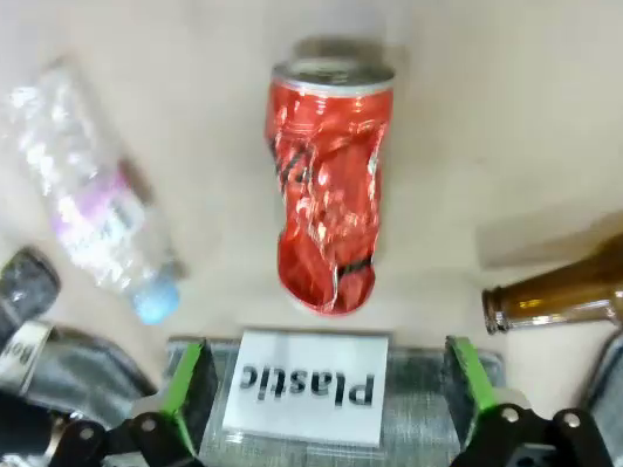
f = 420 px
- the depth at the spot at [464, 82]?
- Approx. 17.5 centimetres
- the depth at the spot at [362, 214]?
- Approx. 18.9 centimetres
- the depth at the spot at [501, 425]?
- Approx. 8.8 centimetres
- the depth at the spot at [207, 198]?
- Approx. 24.7 centimetres
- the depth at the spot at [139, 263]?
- Approx. 24.8 centimetres
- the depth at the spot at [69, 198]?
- Approx. 21.9 centimetres
